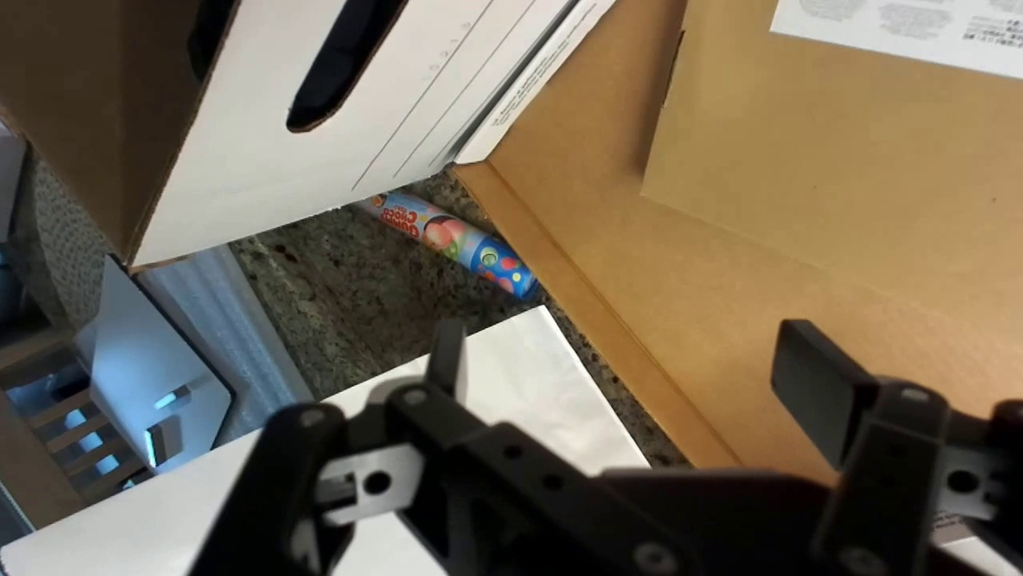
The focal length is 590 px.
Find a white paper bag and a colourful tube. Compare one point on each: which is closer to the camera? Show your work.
White paper bag: pixel (511, 384), depth ≈ 42.6 cm
Colourful tube: pixel (455, 244), depth ≈ 48.6 cm
Compare the depths: 42.6 < 48.6
Closer: white paper bag
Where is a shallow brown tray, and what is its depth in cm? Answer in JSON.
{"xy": [679, 280], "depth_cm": 42.7}
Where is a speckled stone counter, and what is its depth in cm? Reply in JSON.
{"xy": [335, 304], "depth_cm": 50.1}
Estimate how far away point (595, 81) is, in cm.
40.4
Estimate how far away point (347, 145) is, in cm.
33.7
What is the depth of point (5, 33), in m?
0.330
